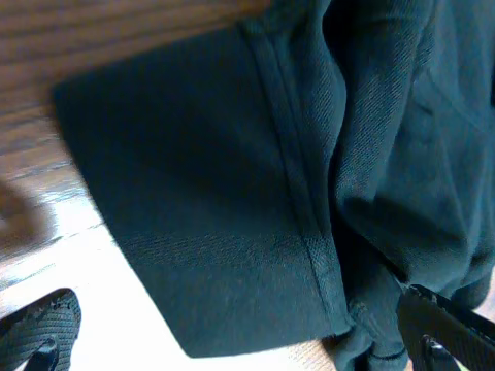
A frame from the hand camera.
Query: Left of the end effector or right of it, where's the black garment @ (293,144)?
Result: Right.
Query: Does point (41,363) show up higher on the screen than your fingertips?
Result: No.
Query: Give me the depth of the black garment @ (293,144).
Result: About 0.110m.
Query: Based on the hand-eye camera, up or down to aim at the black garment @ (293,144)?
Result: Up.
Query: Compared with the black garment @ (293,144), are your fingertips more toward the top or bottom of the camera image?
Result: Bottom.
